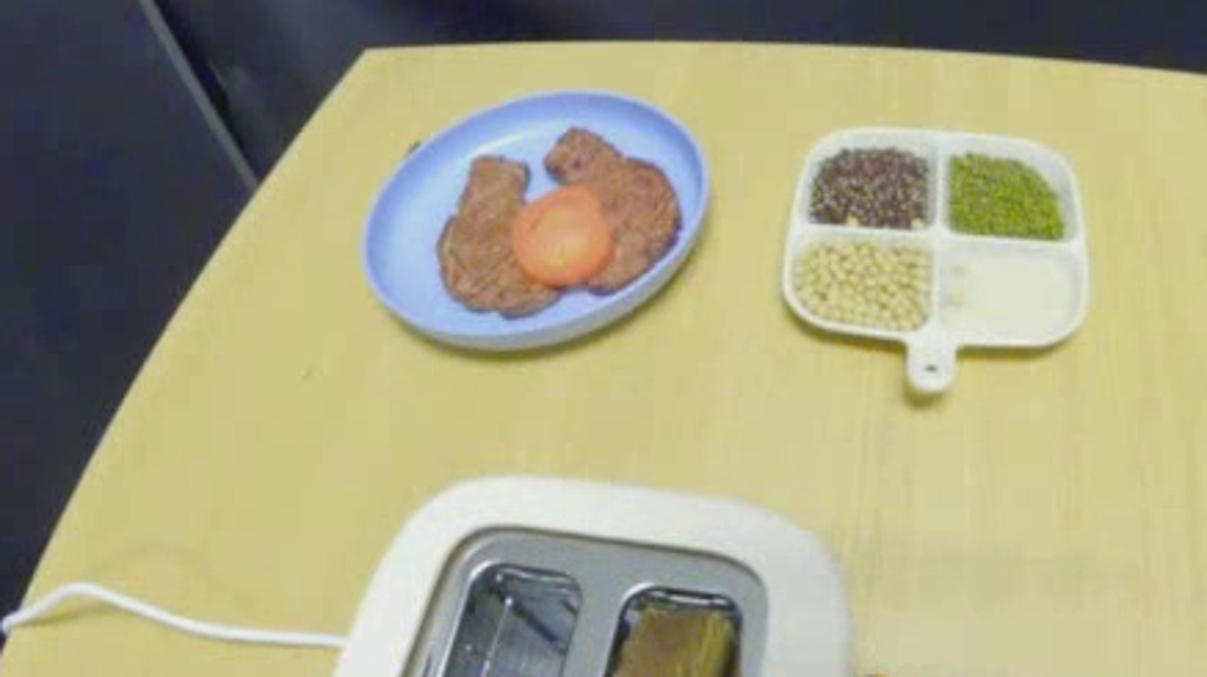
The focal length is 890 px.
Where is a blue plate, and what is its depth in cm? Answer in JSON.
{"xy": [509, 131], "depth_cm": 54.5}
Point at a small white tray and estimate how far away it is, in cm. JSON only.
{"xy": [1012, 283], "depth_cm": 44.1}
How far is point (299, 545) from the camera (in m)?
0.385
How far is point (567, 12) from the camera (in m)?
0.710
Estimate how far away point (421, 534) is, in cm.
20.5
